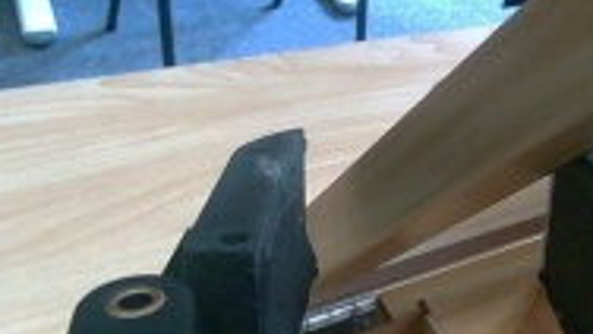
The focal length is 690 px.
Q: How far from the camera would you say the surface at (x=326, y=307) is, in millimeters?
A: Maybe 241 mm.
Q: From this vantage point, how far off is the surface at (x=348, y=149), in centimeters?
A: Looks like 42.5 cm.
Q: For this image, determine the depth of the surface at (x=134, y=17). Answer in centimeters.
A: 159.1 cm.
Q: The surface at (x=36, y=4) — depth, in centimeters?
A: Close to 151.7 cm.
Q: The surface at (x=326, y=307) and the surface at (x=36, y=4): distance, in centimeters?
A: Best guess: 144.7 cm.
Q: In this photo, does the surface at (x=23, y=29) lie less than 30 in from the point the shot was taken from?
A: No.
